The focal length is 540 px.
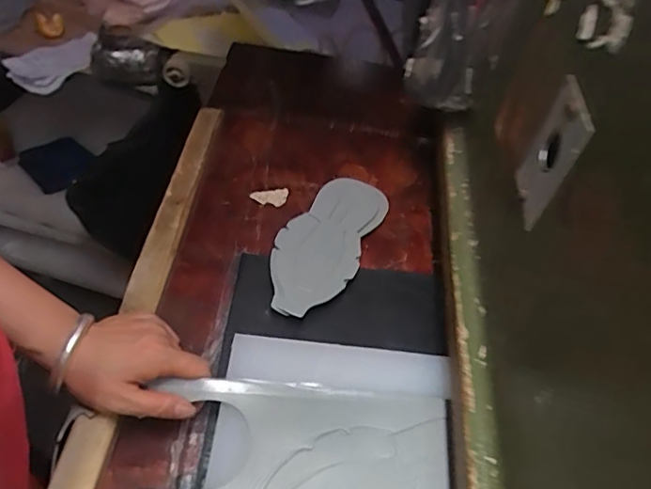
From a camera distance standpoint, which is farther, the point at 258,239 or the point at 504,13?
the point at 258,239

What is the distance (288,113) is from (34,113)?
865 mm

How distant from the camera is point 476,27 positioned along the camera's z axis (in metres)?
0.530

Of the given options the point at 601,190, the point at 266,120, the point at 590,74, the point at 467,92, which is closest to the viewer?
the point at 601,190

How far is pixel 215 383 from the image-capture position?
1.450 feet

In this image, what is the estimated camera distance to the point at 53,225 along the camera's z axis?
1.342 m

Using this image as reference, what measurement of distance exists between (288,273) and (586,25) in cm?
33.4

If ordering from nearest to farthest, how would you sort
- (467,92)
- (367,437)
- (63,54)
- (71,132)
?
1. (367,437)
2. (467,92)
3. (63,54)
4. (71,132)

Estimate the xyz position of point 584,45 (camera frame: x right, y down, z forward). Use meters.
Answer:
(0.159, -0.122, 0.330)

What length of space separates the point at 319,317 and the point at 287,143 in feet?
0.922

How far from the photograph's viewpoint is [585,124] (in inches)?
12.72

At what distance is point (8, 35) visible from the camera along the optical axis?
111.6cm

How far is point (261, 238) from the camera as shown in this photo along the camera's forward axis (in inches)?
23.13

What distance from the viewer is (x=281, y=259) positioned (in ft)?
1.844

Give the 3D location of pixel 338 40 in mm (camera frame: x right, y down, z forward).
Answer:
(28, -426, 1127)

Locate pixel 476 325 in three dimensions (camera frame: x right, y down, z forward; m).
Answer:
(0.125, 0.067, 0.444)

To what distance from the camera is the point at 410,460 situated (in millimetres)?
426

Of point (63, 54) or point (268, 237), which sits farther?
point (63, 54)

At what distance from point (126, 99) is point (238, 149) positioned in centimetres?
68.7

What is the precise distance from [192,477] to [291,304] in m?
0.173

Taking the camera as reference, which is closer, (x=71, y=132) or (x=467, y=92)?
(x=467, y=92)

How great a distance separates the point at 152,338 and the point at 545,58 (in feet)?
1.221

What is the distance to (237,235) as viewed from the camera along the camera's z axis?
1.919ft
